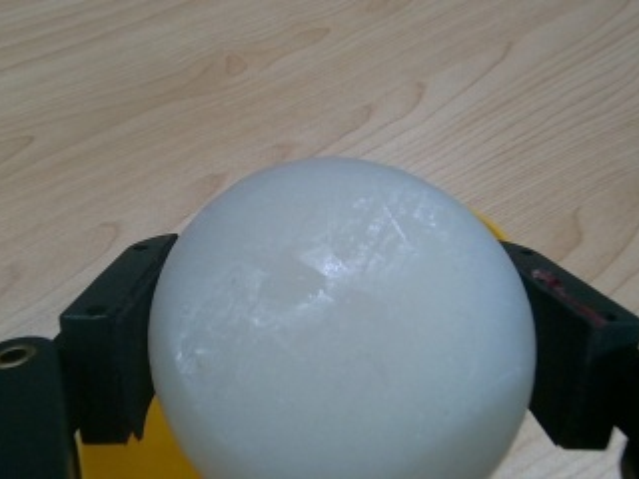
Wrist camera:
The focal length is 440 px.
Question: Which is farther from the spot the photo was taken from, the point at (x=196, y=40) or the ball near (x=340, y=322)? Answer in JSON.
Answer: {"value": "point at (x=196, y=40)"}

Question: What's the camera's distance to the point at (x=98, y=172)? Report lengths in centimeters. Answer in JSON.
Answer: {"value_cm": 18.8}

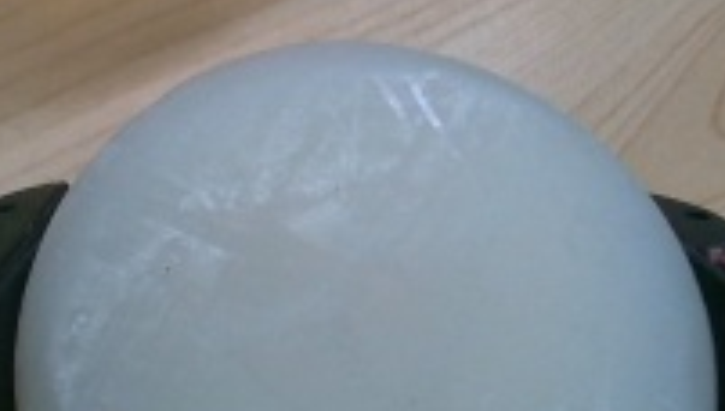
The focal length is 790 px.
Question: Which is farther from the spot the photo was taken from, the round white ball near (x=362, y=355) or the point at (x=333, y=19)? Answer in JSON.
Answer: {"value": "point at (x=333, y=19)"}

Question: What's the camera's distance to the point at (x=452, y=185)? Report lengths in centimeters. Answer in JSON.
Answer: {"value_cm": 7.3}

